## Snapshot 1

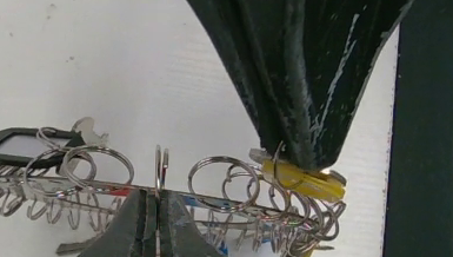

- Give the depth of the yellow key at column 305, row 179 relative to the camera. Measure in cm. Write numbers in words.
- Thirteen centimetres.
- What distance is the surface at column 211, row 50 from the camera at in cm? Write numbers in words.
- Thirty-four centimetres.
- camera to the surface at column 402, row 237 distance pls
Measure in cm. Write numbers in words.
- Thirty-two centimetres.
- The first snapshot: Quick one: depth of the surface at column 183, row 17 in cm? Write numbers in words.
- Thirty-five centimetres.
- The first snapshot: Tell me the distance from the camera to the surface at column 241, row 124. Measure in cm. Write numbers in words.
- Thirty-three centimetres.
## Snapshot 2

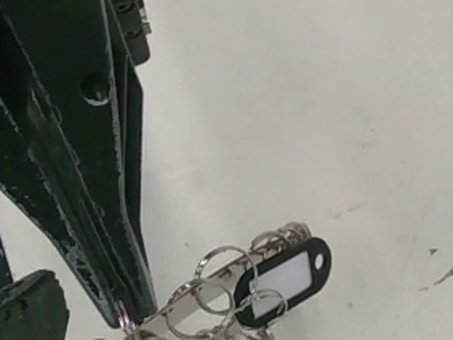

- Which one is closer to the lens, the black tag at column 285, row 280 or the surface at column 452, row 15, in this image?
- The black tag at column 285, row 280.
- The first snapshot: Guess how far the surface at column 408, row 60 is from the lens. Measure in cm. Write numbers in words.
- Thirty-five centimetres.
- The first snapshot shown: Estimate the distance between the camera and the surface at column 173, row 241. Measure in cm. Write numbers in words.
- Ten centimetres.
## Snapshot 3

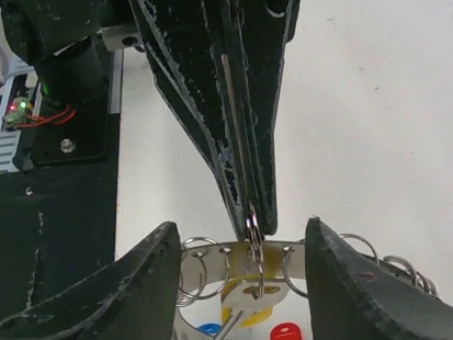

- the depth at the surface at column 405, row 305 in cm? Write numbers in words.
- Eight centimetres.
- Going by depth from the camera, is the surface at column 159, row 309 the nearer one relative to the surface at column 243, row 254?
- Yes.
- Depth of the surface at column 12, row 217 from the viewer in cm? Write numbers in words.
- Forty-one centimetres.
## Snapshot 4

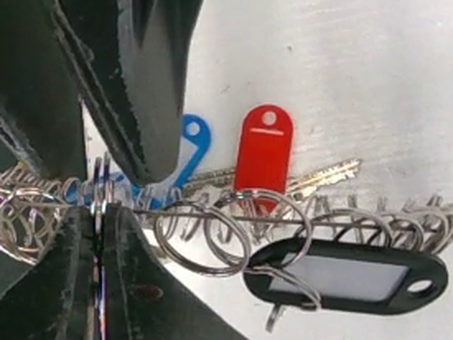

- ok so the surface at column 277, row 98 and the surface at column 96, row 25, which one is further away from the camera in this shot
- The surface at column 277, row 98.
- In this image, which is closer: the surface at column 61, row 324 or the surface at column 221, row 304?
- The surface at column 61, row 324.
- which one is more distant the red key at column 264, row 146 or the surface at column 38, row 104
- The red key at column 264, row 146.
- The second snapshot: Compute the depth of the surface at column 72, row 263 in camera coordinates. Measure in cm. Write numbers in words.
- Nineteen centimetres.
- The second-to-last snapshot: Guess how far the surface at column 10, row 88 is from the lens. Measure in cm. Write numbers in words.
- Fifty-two centimetres.
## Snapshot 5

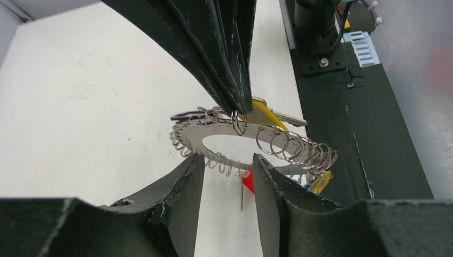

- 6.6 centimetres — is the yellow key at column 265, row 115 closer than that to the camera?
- No.
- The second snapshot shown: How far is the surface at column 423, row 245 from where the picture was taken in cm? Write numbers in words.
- Thirty-nine centimetres.
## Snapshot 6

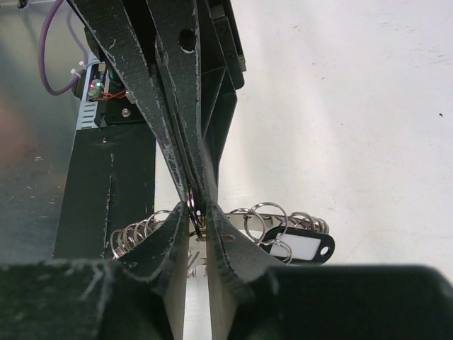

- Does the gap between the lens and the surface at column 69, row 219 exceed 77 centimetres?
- No.
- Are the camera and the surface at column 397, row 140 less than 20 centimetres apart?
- No.
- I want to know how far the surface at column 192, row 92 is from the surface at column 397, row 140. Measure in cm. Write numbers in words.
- Forty centimetres.
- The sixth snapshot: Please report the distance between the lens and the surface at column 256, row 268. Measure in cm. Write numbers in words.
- Seven centimetres.
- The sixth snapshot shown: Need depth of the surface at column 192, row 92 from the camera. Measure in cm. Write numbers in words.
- Fourteen centimetres.
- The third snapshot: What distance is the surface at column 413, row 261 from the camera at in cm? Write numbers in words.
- Thirty-seven centimetres.
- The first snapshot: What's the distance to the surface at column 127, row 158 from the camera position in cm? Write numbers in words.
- Thirty-two centimetres.
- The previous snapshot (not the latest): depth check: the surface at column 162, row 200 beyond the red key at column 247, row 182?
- No.
